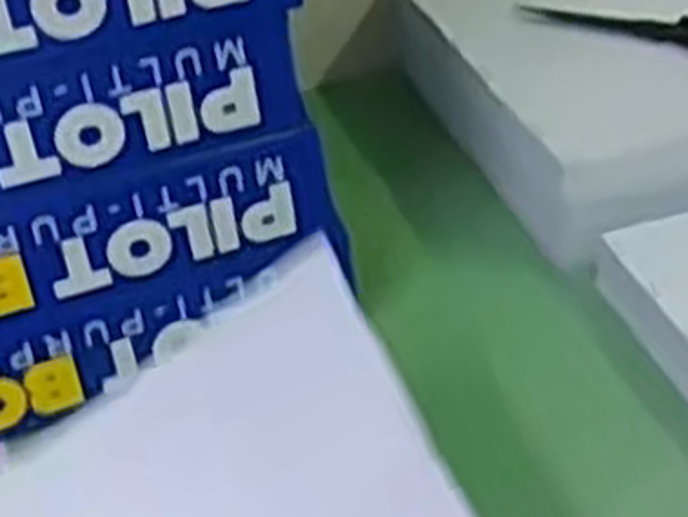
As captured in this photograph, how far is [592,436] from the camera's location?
0.518 meters

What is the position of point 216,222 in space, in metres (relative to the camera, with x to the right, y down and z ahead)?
(-0.047, -0.014, 0.530)

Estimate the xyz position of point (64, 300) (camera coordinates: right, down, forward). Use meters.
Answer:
(-0.103, 0.016, 0.526)

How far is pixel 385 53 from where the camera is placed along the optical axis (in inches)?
29.31

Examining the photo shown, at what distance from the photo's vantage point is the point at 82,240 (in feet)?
1.693

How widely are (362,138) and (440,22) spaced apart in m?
0.074

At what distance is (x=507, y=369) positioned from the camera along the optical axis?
0.551 metres

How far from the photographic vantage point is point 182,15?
0.477 meters

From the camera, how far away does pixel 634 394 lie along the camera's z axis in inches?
21.11

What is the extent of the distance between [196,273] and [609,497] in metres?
0.178

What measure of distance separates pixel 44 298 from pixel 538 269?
217 mm

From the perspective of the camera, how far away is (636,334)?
56.2cm

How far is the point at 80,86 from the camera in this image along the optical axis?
48.3cm

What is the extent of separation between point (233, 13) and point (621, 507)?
0.722 ft

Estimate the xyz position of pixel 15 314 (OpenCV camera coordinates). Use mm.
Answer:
(-120, 21, 521)

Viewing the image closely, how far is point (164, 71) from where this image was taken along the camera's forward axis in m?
0.488
